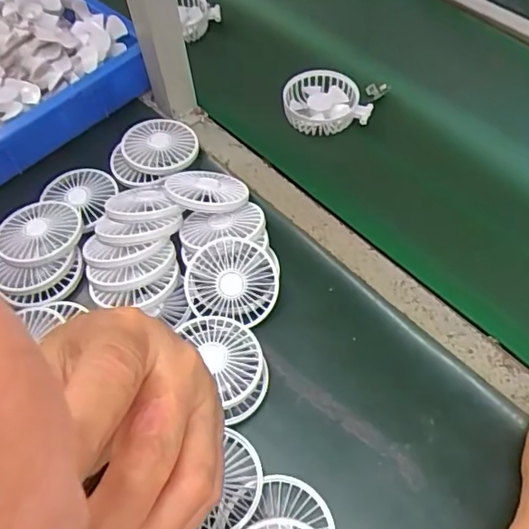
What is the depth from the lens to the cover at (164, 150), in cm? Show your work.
Opposite edges: (120, 147), (199, 147)
Real span across the view: about 9.4 cm
Apparent span = 199 - 120 = 79 px
Focal length: about 530 px
Distance = focal length * real span / apparent span = 530 * 9.4 / 79 = 63.1 cm
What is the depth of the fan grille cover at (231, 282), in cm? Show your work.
Opposite edges: (183, 282), (280, 282)
Real span across the view: about 9.3 cm
Apparent span = 280 - 183 = 97 px
Distance = focal length * real span / apparent span = 530 * 9.3 / 97 = 50.8 cm
